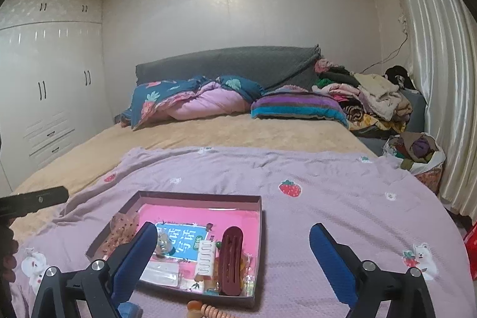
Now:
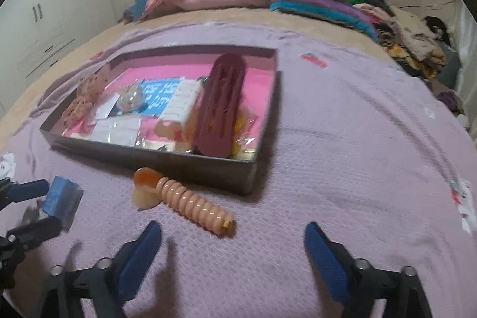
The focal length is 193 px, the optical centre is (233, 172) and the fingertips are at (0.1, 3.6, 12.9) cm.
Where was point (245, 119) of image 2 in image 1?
[245, 261]
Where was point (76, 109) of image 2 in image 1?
[114, 244]
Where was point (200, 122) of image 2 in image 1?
[221, 274]
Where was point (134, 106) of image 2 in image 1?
[165, 250]
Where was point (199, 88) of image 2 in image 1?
[214, 248]
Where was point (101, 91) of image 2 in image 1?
[134, 233]
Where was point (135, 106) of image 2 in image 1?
[166, 250]
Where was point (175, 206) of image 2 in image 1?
out of view
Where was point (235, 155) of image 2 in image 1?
[243, 288]
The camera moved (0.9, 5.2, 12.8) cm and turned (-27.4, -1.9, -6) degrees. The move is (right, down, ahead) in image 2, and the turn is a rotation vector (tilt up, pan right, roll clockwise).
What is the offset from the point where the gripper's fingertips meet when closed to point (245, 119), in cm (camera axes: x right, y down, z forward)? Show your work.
Same point in image 1: (245, 261)
Lens distortion: too large to triangulate
Depth by eye: about 18.2 cm
Right of the camera = (x - centre x) * depth / focal length = (245 - 233) * 18.2 / 193 = 1.1 cm
Down from the camera = (y - centre y) * depth / focal length = (119 - 172) * 18.2 / 193 = -5.0 cm
From the fingertips = (right, down, depth) - fingertips = (1.1, -5.0, 18.2) - (0.1, 3.6, 12.9) = (1.0, -8.6, 5.3) cm
Would closing now pinch that exact spot? no
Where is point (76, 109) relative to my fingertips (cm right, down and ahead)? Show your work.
Same point in image 1: (114, 244)
Lens distortion: too large to triangulate
Depth by eye: about 18.7 cm
Right of the camera: about -21.5 cm
Down from the camera: about -8.6 cm
From the fingertips = (right, down, depth) - fingertips = (-21.5, -8.6, 18.7) - (0.1, 3.6, 12.9) = (-21.6, -12.2, 5.8) cm
Would closing now pinch that exact spot? no
